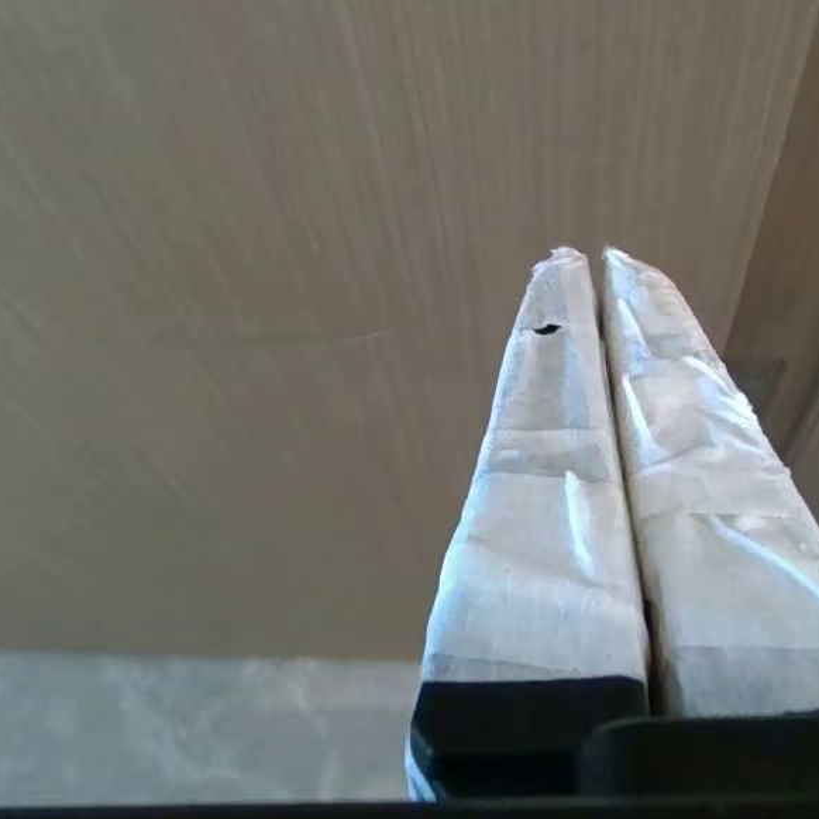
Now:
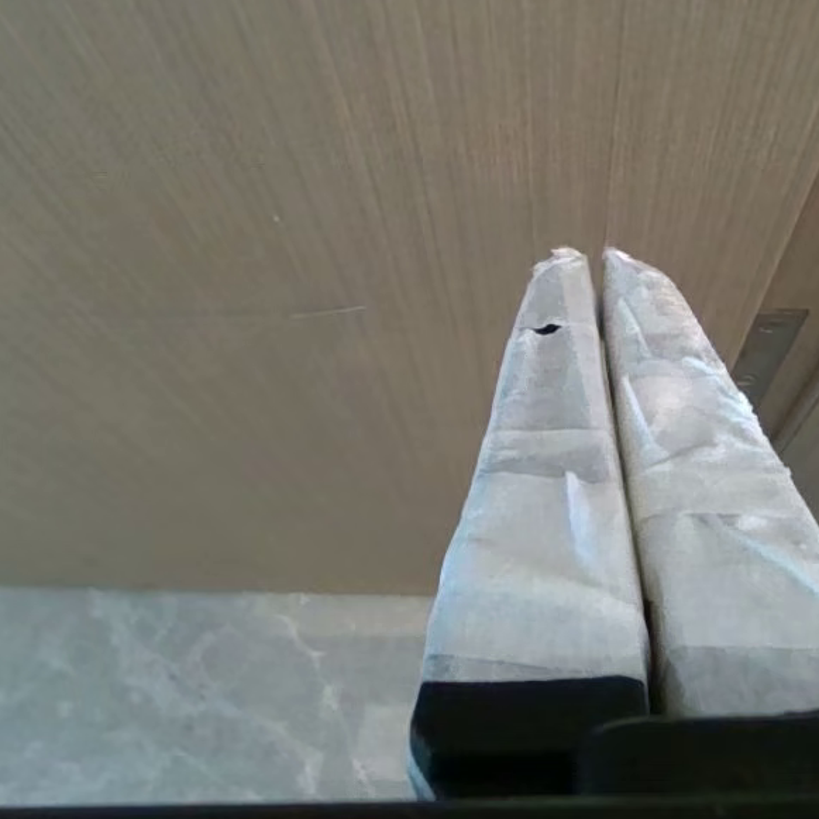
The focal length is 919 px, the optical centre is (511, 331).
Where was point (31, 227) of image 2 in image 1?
[103, 254]
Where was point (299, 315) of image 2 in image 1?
[327, 340]
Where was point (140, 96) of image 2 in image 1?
[210, 133]
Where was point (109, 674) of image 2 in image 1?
[117, 740]
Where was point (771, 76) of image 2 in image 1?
[723, 113]
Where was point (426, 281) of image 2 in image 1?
[439, 305]
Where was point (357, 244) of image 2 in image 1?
[381, 269]
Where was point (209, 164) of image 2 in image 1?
[261, 194]
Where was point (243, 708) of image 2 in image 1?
[248, 774]
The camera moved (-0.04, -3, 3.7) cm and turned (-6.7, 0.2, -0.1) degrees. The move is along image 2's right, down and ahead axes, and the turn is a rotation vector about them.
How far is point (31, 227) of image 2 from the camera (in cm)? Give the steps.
In image 1: (103, 254)
Lens distortion: small
Corrected for the turn = (103, 254) rotated by (6.7, -0.2, 0.1) degrees = (92, 143)
Parallax in y = 143 - 227 = -84 px
Pixels from centre = 143 - 331 = -188 px
Depth = (focal length * move down - pixels from centre * move ahead) / parallax = (919 * (-3) - (-188) * 3.7) / (-84) = (-2757 - (-695.6)) / (-84) = -2061.4 / (-84) = 24.5 cm
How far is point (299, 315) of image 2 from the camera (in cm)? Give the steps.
In image 1: (327, 340)
Lens distortion: small
Corrected for the turn = (327, 340) rotated by (6.7, -0.2, 0.1) degrees = (323, 232)
Parallax in y = 232 - 315 = -83 px
Pixels from centre = 232 - 331 = -99 px
Depth = (focal length * move down - pixels from centre * move ahead) / parallax = (919 * (-3) - (-99) * 3.7) / (-83) = (-2757 - (-366.3)) / (-83) = -2390.7 / (-83) = 28.8 cm
